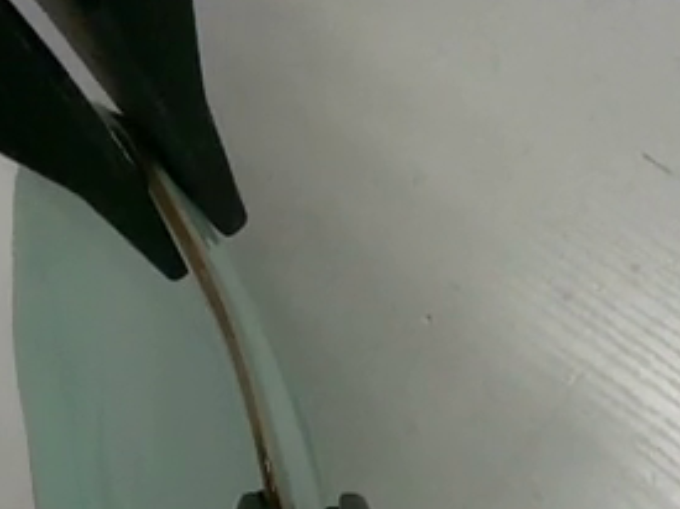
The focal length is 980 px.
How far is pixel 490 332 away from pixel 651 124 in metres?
0.072

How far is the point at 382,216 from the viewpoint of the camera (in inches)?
11.40

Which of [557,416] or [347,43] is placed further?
[347,43]

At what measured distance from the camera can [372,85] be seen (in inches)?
11.69

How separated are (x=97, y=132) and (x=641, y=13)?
0.607 ft

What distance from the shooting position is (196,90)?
15.9 centimetres

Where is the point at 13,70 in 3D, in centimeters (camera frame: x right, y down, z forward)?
(-4.3, -2.4, 12.9)

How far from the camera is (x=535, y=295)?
0.275m

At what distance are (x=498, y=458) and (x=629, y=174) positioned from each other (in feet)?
0.284

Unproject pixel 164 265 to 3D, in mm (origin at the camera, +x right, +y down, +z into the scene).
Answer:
(-32, 2, 180)

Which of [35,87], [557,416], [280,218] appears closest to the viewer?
[35,87]

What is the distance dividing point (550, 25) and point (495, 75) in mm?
20

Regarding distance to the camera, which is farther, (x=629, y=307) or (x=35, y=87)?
(x=629, y=307)

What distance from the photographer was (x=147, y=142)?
17.1cm

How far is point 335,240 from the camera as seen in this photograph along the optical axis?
292 mm

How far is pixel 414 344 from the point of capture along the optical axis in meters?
0.281

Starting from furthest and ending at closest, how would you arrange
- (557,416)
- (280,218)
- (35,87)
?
(280,218) → (557,416) → (35,87)

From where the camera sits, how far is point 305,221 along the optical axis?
0.295m

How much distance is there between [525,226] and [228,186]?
0.124 metres

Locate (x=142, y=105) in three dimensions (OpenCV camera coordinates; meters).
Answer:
(-0.032, -0.024, 0.159)

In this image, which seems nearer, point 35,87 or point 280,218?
point 35,87

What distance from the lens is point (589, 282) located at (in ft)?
0.891
